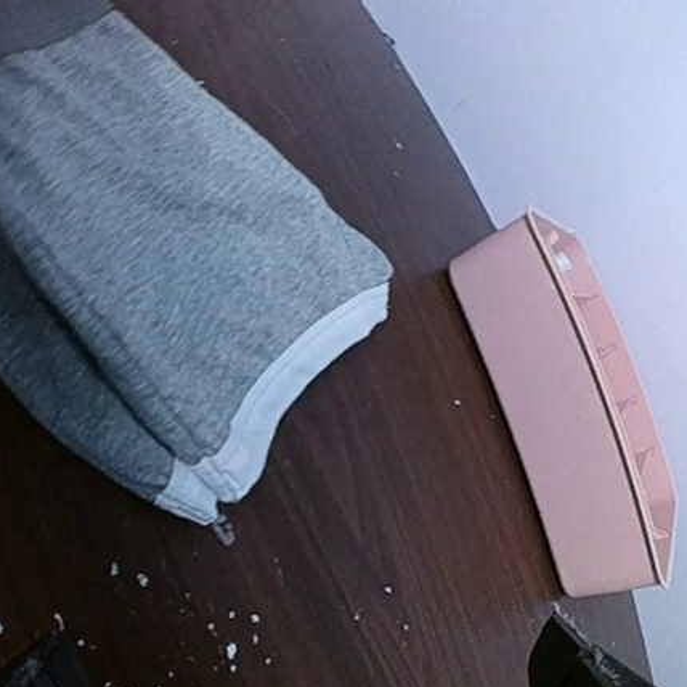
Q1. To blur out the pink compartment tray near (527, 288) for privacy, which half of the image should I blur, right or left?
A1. right

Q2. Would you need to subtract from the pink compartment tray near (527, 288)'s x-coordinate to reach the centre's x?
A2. yes

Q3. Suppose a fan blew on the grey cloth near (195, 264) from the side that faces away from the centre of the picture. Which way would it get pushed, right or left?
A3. right

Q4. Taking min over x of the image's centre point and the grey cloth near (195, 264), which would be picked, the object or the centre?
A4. the object

